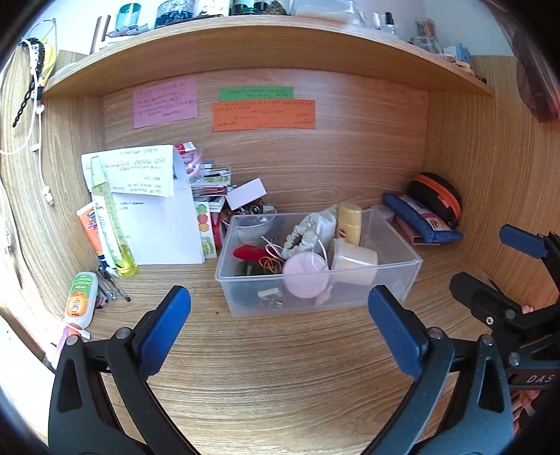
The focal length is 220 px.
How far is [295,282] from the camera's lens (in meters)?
0.23

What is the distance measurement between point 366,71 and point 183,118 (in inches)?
14.60

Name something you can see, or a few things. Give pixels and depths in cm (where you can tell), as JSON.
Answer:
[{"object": "cream cup", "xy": [354, 266]}, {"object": "grey pouch", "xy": [312, 231], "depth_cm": 30.3}, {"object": "tall yellow bottle", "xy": [109, 221], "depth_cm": 26.2}, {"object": "clear plastic bin", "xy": [392, 284]}, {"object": "white box", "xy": [247, 191], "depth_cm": 37.9}, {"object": "pink round case", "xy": [306, 275], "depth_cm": 22.6}]

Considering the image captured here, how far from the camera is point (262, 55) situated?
10.07 inches

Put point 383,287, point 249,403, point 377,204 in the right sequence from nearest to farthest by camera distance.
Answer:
point 383,287, point 249,403, point 377,204

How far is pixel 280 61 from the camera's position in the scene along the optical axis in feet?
0.96

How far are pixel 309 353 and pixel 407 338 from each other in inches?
7.13

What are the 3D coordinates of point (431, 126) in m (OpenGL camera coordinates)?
(0.384, 0.256, -0.406)

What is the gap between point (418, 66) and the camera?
0.21 meters

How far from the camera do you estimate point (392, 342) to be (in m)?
0.07

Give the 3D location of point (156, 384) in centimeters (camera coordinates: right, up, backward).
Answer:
(-13.6, -17.3, -15.9)

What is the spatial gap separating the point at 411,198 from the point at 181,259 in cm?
51.6

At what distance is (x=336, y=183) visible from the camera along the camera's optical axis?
471 mm

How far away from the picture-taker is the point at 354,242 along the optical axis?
31.2 cm

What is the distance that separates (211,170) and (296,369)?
34.1 centimetres

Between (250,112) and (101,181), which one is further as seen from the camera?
(250,112)

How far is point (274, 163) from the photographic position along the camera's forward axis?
1.419 feet

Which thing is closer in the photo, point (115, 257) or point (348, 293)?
point (348, 293)
